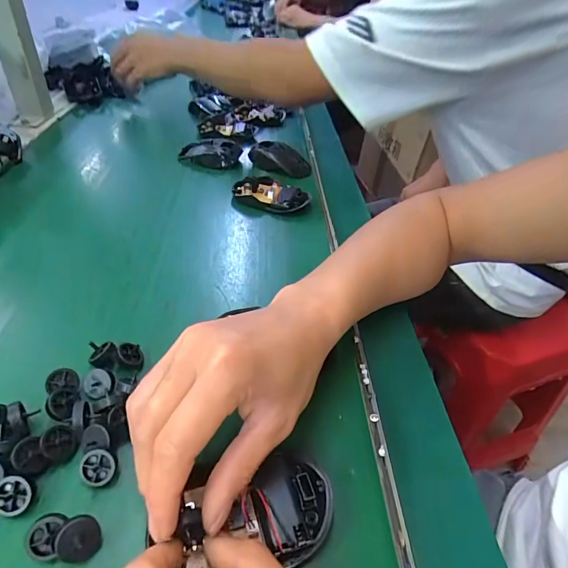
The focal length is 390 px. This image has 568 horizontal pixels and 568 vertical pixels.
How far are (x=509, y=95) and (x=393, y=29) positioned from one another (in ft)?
0.579

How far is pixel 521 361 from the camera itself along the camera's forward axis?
2.346ft

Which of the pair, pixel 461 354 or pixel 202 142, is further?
pixel 461 354

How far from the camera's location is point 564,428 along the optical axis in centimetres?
117.4

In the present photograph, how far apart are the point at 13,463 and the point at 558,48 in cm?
63.0

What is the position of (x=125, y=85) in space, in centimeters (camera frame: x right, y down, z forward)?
(-29.5, -37.1, 72.8)

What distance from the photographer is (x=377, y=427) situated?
0.875ft

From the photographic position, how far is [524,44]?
0.450 metres

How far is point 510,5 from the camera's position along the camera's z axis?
1.397 ft

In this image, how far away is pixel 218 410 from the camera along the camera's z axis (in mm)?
174

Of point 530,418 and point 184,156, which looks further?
point 530,418

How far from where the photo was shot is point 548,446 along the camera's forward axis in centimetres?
115.5

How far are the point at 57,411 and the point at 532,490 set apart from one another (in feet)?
1.353

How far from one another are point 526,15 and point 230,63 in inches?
14.25

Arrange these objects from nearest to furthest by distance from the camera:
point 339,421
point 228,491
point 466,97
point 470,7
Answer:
point 228,491 → point 339,421 → point 470,7 → point 466,97

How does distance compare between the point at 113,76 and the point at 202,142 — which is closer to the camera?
the point at 202,142

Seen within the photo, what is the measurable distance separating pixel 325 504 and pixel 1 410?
19.7 centimetres

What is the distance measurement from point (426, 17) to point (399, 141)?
0.714 metres

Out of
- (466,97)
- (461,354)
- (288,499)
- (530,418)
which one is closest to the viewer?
(288,499)

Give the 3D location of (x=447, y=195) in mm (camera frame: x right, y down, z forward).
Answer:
(149, -81, 355)

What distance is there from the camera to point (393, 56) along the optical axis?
472 millimetres

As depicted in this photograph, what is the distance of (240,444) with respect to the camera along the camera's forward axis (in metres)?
0.199

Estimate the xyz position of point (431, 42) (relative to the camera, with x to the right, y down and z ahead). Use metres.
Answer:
(0.173, -0.284, 0.459)
